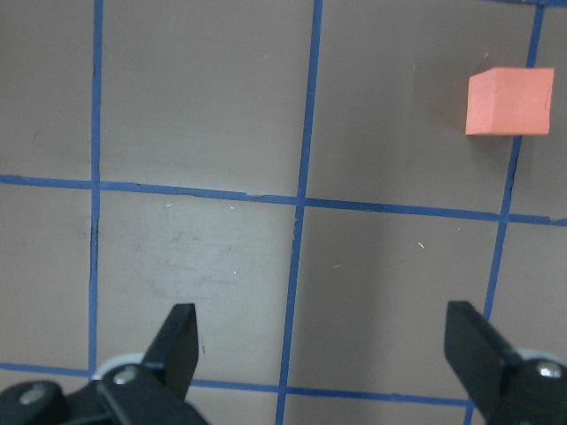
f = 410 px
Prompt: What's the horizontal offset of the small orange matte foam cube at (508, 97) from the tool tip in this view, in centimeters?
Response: right by 19.7 cm

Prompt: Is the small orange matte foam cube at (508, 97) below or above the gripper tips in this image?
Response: above

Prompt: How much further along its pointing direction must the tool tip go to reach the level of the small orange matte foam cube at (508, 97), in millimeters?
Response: 279 mm

